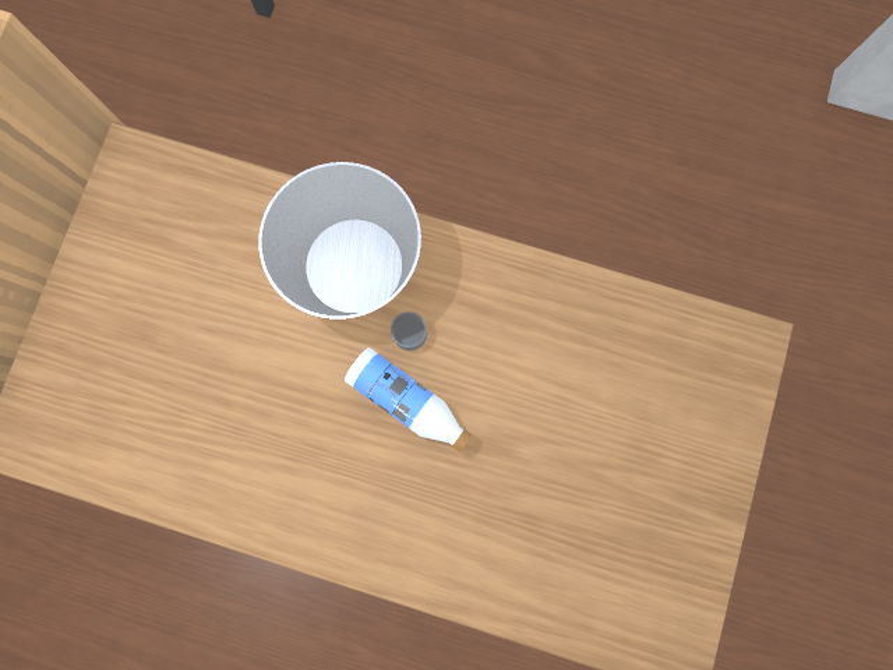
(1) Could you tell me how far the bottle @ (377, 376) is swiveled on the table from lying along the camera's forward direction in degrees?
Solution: 53°
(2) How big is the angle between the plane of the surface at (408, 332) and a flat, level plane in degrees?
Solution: 0°
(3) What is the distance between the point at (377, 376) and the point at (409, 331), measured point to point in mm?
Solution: 95 mm
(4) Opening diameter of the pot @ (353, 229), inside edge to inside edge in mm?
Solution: 197 mm
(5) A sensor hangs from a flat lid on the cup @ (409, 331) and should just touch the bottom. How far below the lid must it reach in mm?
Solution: 30 mm
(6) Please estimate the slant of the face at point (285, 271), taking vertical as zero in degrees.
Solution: 12°
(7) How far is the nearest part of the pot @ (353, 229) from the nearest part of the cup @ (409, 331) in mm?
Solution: 22 mm
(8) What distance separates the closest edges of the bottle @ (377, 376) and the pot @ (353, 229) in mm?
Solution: 45 mm
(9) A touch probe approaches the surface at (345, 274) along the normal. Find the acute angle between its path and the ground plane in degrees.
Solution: 90°
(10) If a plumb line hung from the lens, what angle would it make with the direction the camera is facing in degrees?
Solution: 9°
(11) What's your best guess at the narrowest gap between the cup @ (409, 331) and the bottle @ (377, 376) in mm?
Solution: 26 mm
